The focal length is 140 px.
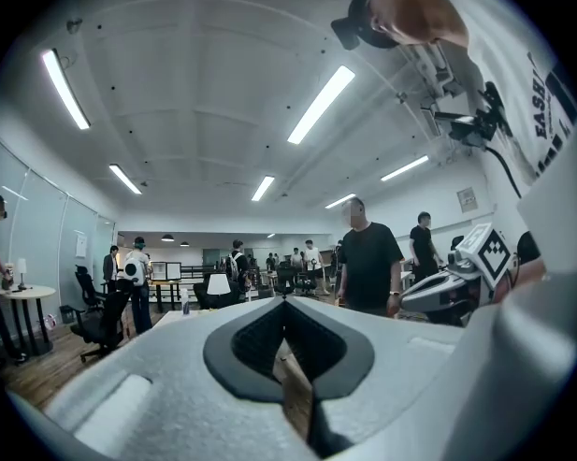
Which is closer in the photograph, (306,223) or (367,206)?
(367,206)

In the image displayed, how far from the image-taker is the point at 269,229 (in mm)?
4972

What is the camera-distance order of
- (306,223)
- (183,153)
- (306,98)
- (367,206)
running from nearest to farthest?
(306,98), (183,153), (367,206), (306,223)

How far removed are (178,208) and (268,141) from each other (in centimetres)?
335.6

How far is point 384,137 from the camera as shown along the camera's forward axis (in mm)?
2403

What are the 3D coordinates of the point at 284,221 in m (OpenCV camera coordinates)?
(-0.142, -0.355, 5.314)

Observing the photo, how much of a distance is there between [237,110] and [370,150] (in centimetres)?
298.3

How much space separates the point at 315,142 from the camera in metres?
2.75

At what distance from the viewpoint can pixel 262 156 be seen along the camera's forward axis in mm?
3196

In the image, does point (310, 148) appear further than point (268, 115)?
Yes

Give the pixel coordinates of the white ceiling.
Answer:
(206,86)

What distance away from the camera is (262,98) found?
5.908ft

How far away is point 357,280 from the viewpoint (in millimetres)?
1059

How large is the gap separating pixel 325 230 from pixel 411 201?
348.5 centimetres

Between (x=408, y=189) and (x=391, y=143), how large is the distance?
1.97 metres

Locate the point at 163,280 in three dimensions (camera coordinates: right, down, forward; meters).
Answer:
(-3.031, 1.217, 2.651)

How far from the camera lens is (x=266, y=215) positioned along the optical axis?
503.6cm

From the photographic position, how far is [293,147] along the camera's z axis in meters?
2.93
